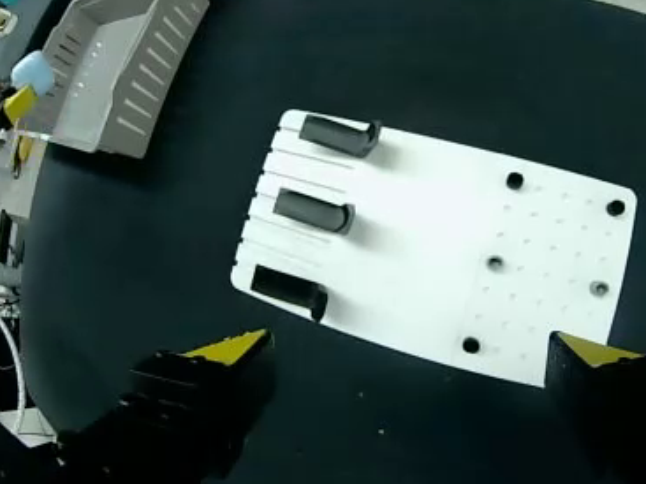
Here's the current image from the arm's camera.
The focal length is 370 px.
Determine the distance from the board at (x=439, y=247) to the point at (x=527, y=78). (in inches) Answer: Approximately 6 inches.
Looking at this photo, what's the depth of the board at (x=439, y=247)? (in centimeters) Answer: Estimated at 25 centimeters.
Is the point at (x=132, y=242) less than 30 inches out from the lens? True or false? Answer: true
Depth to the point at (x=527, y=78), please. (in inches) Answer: Somewhere near 10 inches.
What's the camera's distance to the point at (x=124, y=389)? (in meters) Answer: I'd say 0.38 meters.
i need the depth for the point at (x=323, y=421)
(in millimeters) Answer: It's about 284 millimeters away.
